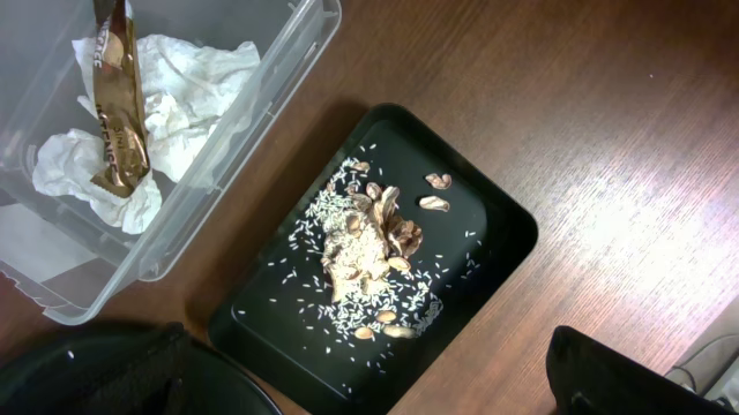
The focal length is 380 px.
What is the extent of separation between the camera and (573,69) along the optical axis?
0.346m

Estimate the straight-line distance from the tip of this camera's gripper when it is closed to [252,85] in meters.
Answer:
0.207

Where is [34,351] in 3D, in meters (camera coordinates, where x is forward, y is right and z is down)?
(0.375, -0.335, 0.146)

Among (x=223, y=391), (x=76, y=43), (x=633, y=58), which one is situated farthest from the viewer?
(x=223, y=391)

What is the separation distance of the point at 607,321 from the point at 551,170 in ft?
0.560

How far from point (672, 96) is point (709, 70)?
3.9cm

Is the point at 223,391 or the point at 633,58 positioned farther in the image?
the point at 223,391

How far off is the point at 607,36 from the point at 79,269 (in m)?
0.509

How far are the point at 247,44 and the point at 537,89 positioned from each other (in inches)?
10.52

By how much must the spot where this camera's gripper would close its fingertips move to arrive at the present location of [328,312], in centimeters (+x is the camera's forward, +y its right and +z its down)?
(27.9, -3.7, 7.1)

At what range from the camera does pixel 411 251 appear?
356 mm

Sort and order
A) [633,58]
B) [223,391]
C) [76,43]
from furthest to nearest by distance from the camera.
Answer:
[223,391] > [633,58] > [76,43]

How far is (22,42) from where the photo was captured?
0.327 meters

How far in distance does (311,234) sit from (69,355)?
0.911ft

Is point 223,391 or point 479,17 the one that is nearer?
point 479,17

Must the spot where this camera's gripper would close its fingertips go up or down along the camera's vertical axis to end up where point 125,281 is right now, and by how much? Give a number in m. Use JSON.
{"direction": "down", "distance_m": 0.025}

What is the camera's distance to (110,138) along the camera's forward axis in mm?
288

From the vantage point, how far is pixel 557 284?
1.236ft

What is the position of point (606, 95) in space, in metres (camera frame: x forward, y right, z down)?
(0.349, 0.226, -0.105)

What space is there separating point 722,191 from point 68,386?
50.2cm

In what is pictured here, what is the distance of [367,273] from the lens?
1.184 feet

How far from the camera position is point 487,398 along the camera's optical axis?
39.4 centimetres

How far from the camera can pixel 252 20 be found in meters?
0.332

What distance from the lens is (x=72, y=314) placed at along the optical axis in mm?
264

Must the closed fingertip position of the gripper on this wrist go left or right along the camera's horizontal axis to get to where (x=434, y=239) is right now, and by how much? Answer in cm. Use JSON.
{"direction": "right", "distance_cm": 6.7}

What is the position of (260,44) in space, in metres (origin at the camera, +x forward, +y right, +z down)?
(0.334, -0.095, -0.146)

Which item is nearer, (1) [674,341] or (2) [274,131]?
(2) [274,131]
